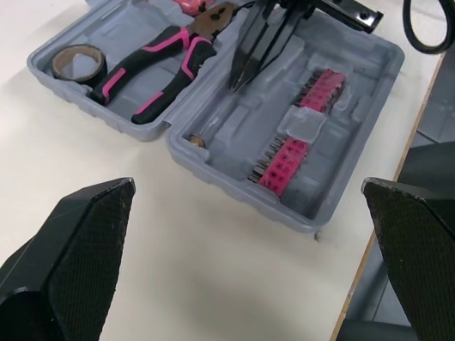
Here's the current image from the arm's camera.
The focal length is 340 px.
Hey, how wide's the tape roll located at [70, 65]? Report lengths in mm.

Around 43 millimeters across.

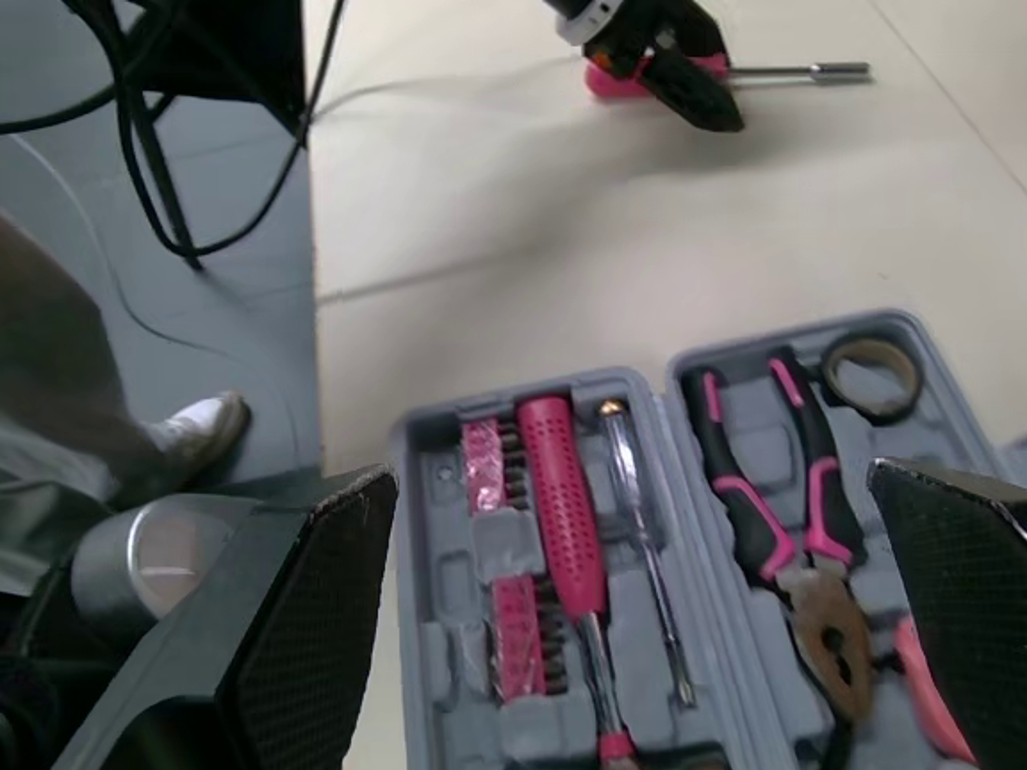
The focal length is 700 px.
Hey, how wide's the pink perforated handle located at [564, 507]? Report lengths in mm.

Around 23 millimeters across.

